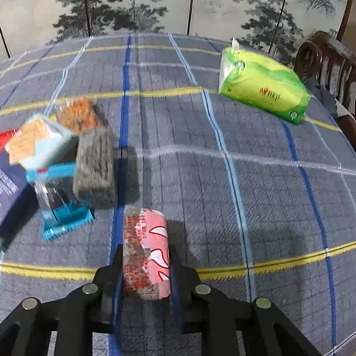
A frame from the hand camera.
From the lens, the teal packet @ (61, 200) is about 12.4 centimetres away.
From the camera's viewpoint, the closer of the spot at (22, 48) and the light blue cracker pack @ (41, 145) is the light blue cracker pack @ (41, 145).
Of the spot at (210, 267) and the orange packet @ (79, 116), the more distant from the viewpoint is the orange packet @ (79, 116).
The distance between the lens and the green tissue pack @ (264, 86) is 23.5 centimetres.
